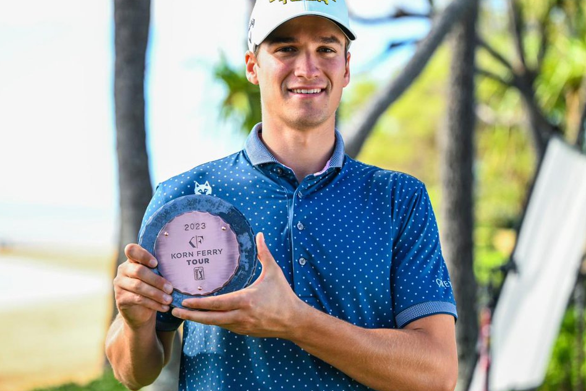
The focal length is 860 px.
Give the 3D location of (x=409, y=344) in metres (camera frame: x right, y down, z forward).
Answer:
(0.23, 0.30, 1.73)

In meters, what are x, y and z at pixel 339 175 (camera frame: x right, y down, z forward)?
(0.10, -0.04, 1.92)

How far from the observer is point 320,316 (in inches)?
64.1

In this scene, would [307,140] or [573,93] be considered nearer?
[307,140]

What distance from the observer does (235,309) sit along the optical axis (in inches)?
61.9

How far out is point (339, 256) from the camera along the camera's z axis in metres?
1.81

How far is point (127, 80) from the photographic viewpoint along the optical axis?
152 inches

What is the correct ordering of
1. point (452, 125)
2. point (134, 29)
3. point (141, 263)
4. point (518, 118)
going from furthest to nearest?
point (518, 118)
point (452, 125)
point (134, 29)
point (141, 263)

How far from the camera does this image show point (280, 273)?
1599 millimetres

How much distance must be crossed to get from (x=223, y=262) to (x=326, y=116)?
1.38ft

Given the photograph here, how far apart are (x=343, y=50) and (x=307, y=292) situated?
553 mm

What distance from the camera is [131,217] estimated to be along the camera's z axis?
12.4 feet

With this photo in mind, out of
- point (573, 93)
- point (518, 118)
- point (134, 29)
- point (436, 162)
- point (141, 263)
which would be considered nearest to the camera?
point (141, 263)

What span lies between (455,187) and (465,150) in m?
0.29

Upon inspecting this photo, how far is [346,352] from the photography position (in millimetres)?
1668

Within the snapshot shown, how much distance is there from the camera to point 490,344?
4675mm

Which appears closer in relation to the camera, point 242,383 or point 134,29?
point 242,383

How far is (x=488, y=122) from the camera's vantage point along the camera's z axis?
12.5m

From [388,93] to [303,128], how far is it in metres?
2.61

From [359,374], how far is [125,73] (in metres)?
2.49

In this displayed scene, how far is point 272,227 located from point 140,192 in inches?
81.5

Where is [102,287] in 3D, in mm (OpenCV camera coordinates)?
(-7548, 3633, 34259)
